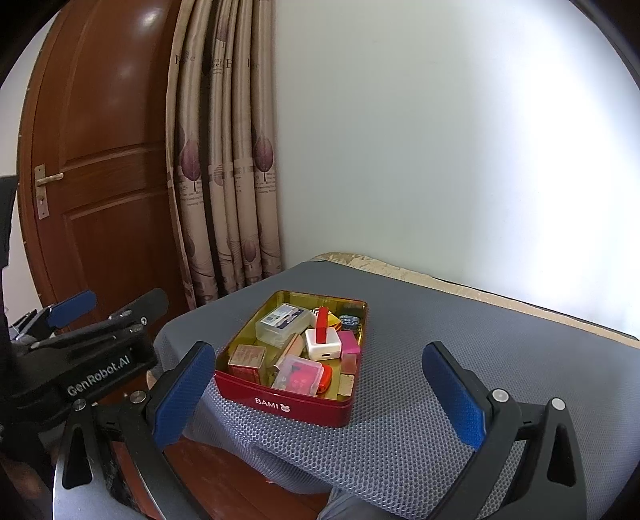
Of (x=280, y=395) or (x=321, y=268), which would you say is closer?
(x=280, y=395)

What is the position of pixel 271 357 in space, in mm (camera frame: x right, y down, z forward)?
(-71, 124, 360)

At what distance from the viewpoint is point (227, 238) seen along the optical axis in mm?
795

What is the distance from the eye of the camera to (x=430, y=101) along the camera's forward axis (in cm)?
46.8

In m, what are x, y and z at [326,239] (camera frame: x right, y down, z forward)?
(0.029, -0.128, 0.832)

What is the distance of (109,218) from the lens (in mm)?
585

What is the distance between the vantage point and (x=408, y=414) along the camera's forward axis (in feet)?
0.870

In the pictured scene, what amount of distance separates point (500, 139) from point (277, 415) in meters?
0.711

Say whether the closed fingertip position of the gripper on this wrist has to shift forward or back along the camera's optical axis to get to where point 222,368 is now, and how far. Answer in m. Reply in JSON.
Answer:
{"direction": "forward", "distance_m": 0.148}

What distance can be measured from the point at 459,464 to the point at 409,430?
0.081 meters

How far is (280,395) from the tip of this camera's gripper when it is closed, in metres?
0.147

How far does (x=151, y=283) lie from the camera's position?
0.758 m

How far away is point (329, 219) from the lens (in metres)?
0.799

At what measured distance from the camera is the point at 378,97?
54.4 centimetres

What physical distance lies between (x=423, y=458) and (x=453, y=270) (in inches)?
20.72

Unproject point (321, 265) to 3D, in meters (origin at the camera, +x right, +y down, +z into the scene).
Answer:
(0.011, -0.033, 0.727)

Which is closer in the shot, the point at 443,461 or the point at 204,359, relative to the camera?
the point at 204,359

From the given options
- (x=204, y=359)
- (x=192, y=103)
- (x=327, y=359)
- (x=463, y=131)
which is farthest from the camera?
(x=192, y=103)

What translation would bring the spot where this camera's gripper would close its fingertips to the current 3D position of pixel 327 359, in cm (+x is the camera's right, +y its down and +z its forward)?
(1.3, 8.6, 22.2)

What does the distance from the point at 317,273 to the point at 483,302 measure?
1.477 ft

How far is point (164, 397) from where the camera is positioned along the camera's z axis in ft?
0.203

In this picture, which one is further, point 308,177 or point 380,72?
point 308,177

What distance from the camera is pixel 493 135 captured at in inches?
16.01

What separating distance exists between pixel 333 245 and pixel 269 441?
67.2 centimetres

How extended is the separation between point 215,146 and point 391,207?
57.9cm

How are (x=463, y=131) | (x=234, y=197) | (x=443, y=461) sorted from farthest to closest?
(x=234, y=197) > (x=463, y=131) > (x=443, y=461)

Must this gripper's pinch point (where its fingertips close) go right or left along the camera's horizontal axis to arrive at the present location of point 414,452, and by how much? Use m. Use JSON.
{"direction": "right", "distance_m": 0.108}
